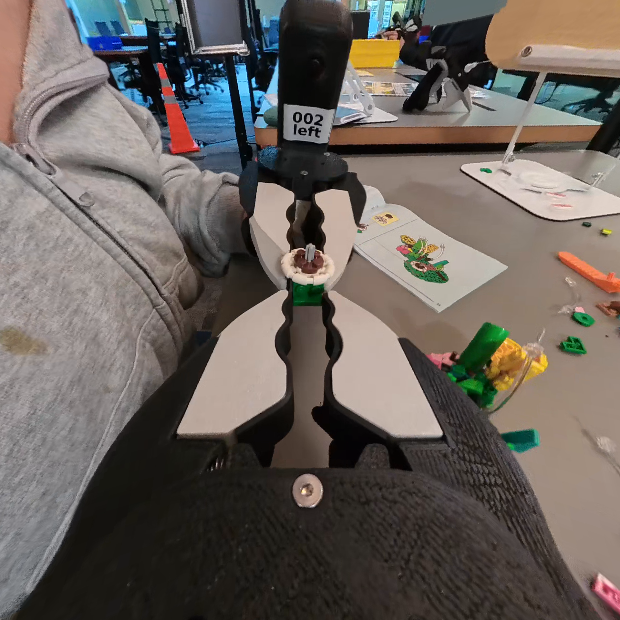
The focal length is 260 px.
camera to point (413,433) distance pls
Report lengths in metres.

0.06 metres

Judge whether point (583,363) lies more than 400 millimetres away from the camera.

no

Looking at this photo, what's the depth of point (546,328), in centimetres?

24 centimetres

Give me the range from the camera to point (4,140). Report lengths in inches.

5 inches

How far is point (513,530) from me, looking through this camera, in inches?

2 inches

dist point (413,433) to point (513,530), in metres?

0.02 metres

